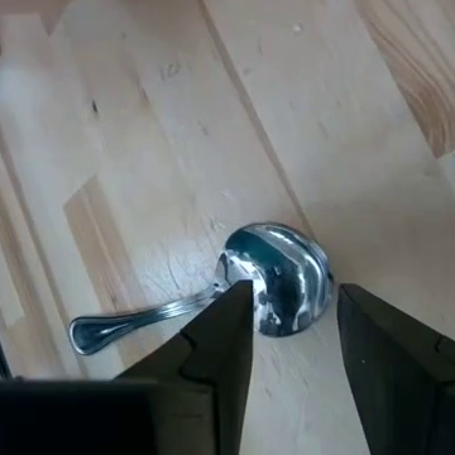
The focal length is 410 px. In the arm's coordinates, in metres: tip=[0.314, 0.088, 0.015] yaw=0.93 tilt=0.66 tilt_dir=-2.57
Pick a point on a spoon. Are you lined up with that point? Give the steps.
Spoon: at (278, 281)
Where the gripper would land if it went straight down: (343, 277)
Error right in the image ~ -0.016 m
Error up in the image ~ -0.001 m
Image right, in the arm's axes = (cos(yaw), sin(yaw)) = (cos(0.93), sin(0.93)) = (0.598, 0.802)
Image up, in the arm's axes = (-sin(yaw), cos(yaw)) = (-0.802, 0.598)
Move = error right * image right + error up * image up = -0.016 * (0.598, 0.802) + (-0.001) * (-0.802, 0.598) = (-0.009, -0.013) m
Target = tip + move = (0.314, 0.088) + (-0.009, -0.013) = (0.305, 0.075) m
Length of the move = sqrt((-0.009)**2 + (-0.013)**2) = 0.016 m
Lined up (within 0.02 m)? 0.016 < 0.02, so yes
